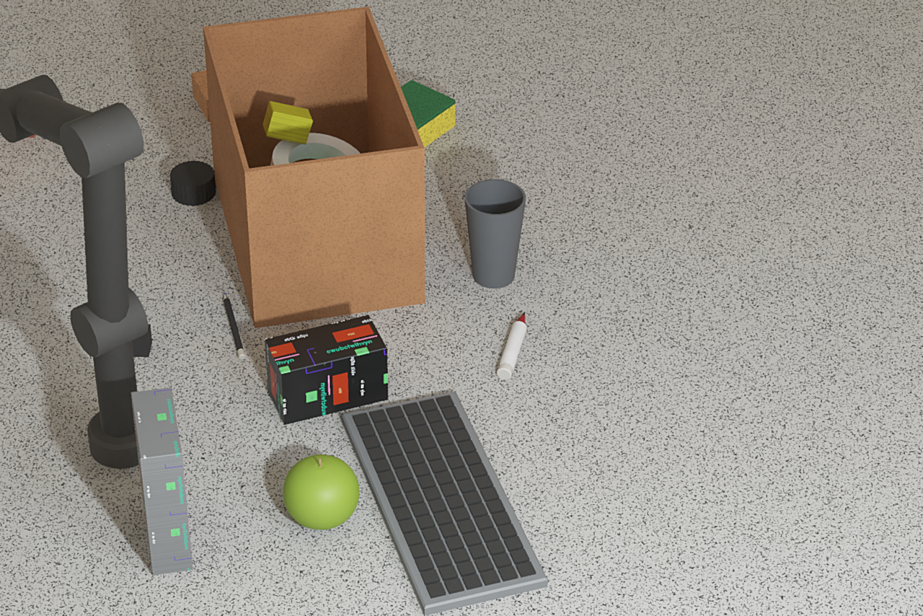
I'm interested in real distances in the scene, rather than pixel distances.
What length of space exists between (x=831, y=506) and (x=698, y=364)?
25.7 centimetres

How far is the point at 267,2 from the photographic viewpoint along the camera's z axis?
319.2 cm

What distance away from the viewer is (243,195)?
256.0 centimetres

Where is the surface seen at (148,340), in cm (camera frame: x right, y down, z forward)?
(-35.2, 3.7, 260.1)

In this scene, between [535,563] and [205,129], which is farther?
[205,129]

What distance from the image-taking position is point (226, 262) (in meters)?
2.743

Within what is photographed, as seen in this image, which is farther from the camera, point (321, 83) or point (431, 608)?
point (321, 83)

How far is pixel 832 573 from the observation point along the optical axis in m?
2.355

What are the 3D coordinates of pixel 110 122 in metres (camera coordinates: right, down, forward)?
(-0.332, -0.175, 2.190)

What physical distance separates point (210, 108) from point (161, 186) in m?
0.129

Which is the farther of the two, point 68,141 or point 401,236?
point 401,236

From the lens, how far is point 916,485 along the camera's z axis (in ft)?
8.058

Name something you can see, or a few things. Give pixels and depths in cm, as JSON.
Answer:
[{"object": "marker", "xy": [512, 348], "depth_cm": 260.0}, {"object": "cup", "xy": [494, 230], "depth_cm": 264.4}]

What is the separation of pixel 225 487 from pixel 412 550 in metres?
0.228

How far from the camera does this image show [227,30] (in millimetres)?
2741

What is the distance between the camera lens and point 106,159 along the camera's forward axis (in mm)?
2189

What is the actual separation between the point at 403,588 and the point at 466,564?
6.8cm

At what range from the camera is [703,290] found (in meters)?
2.709
